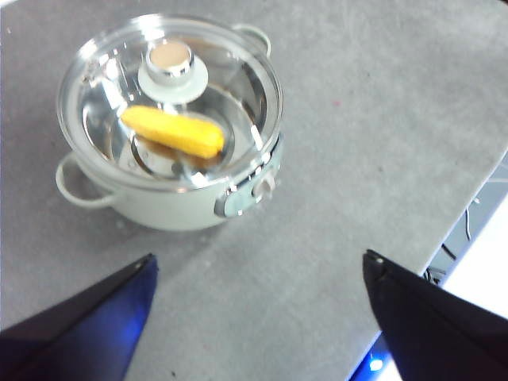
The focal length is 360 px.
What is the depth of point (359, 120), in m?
0.579
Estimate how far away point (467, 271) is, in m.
0.491
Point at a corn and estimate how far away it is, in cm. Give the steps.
Position in the image: (196, 136)
Edges: (120, 117), (223, 144)
Apparent span = √((223 − 120)² + (144 − 117)²) = 106 px
True span ≈ 12.9 cm
Depth = focal length × true span ÷ apparent span = 360 × 12.9 ÷ 106 = 43.8 cm
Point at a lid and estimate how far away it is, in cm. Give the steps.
Position in the image: (194, 67)
Edges: (59, 91), (279, 115)
Apparent span = √((279 − 59)² + (115 − 91)²) = 221 px
True span ≈ 24.0 cm
Depth = focal length × true span ÷ apparent span = 360 × 24.0 ÷ 221 = 39.1 cm
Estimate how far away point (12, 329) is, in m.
0.081
